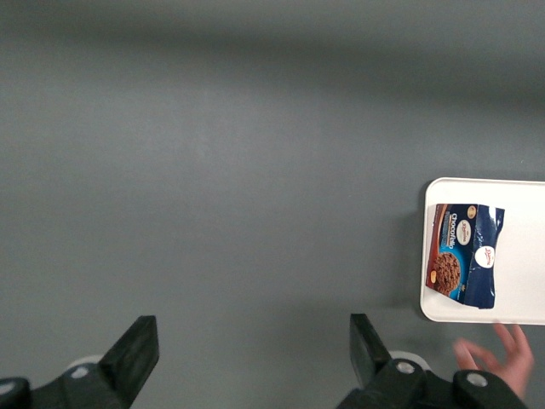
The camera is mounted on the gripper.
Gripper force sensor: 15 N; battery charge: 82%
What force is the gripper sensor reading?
15 N
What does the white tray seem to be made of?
Probably plastic
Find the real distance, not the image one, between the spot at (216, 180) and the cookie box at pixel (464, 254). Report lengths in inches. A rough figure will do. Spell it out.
sixteen inches
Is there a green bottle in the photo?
No, there isn't
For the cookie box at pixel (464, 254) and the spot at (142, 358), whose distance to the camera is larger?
the cookie box at pixel (464, 254)
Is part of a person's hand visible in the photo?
Yes, some fingers can be seen near the bottom right.
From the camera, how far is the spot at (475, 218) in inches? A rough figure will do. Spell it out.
nineteen inches
